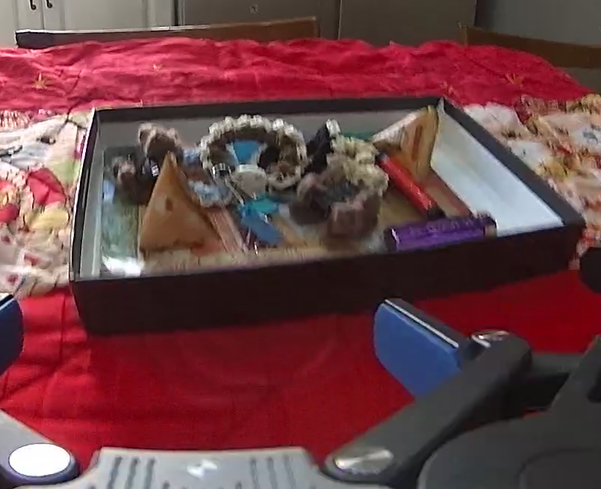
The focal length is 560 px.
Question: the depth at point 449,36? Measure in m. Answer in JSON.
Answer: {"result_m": 1.610}

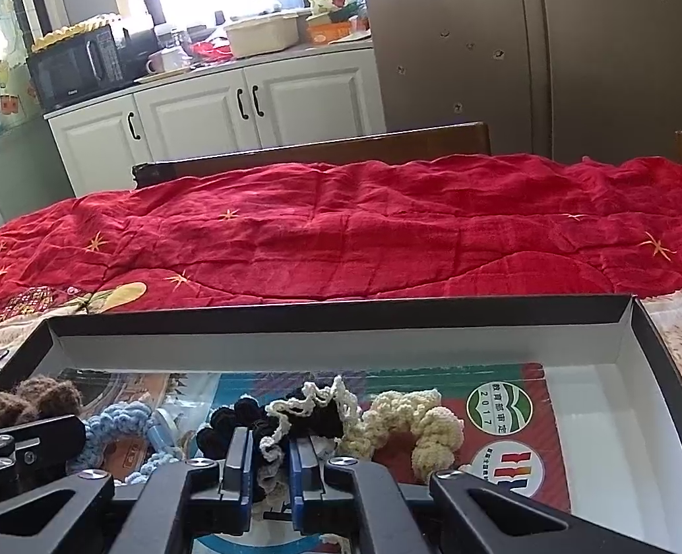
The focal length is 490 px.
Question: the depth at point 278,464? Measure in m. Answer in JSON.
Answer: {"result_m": 0.123}

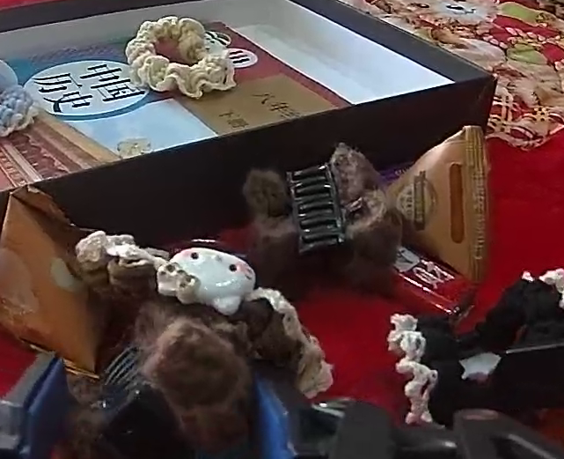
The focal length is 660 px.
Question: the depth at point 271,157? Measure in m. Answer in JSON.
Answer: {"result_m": 0.256}

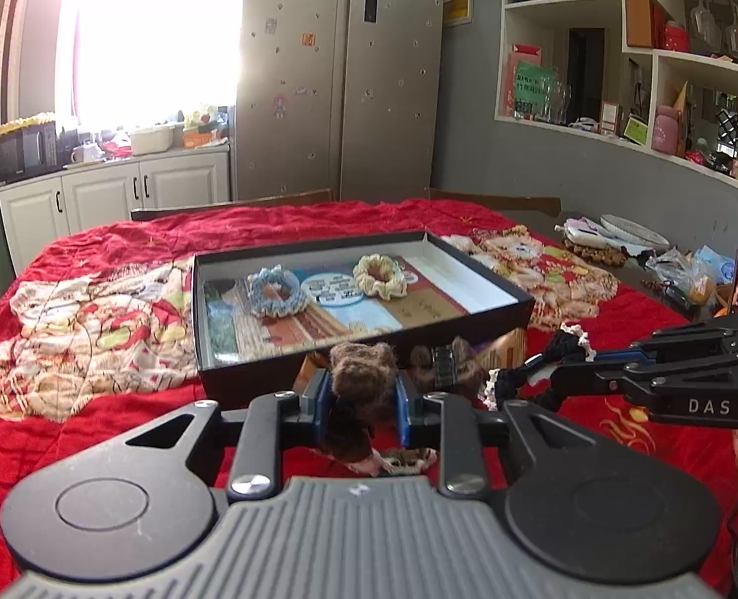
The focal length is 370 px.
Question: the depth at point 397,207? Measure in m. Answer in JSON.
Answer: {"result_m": 0.742}

